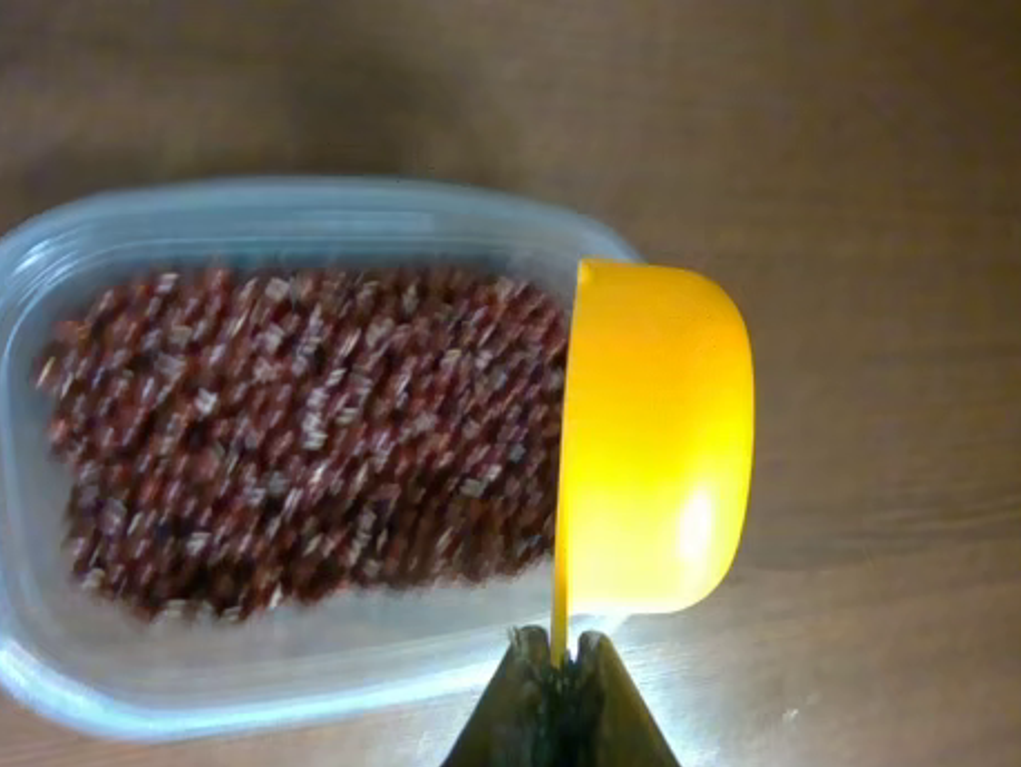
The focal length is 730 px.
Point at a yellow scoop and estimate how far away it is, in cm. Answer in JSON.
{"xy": [658, 404], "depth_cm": 10.6}
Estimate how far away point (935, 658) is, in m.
0.333
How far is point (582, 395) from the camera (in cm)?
10.5
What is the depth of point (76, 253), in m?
0.141
